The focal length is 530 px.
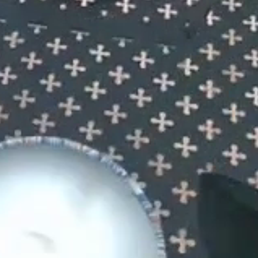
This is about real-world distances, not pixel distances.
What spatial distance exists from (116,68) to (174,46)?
2.5cm

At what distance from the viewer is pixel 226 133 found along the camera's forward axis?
0.637ft

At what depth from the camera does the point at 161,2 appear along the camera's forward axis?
0.21 m

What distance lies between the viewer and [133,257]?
140 mm

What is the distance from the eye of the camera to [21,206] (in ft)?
0.45

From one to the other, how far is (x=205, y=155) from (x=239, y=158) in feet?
0.04

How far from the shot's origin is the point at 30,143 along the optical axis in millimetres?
145

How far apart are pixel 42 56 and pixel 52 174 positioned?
0.208ft

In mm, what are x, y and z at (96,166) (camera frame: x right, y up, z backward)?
(-9, -10, -147)

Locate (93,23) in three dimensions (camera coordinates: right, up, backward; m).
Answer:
(-0.014, 0.040, -0.203)

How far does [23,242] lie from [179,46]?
0.10 m

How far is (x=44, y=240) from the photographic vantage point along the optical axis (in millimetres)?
137

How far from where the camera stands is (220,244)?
10.7 centimetres

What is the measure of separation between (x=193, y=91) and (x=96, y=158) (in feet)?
0.21

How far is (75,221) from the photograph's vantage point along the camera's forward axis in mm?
140

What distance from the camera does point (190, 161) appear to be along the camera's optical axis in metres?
0.19

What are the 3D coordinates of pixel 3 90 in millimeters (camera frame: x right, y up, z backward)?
(-44, 14, -182)

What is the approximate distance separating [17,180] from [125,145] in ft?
0.17
